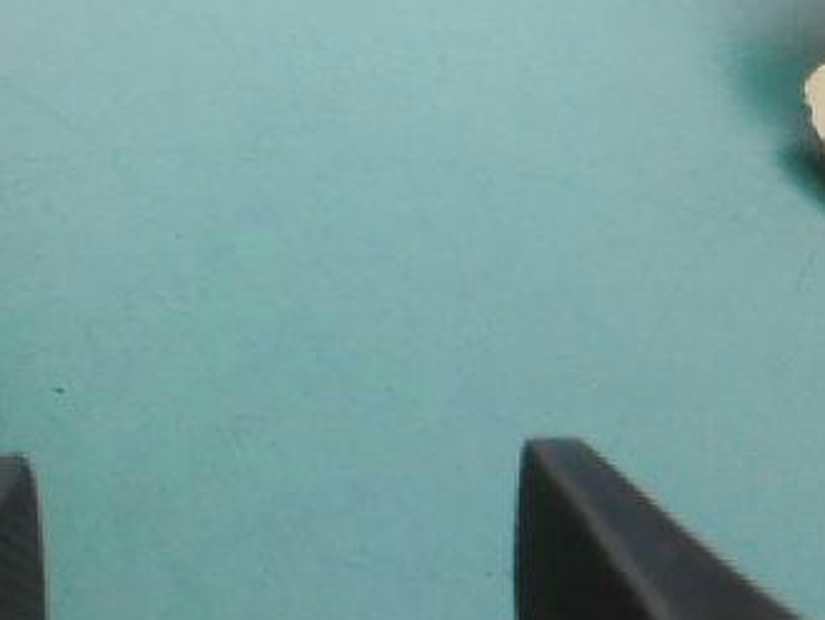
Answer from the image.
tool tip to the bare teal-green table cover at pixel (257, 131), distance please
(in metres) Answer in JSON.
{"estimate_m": 0.341}
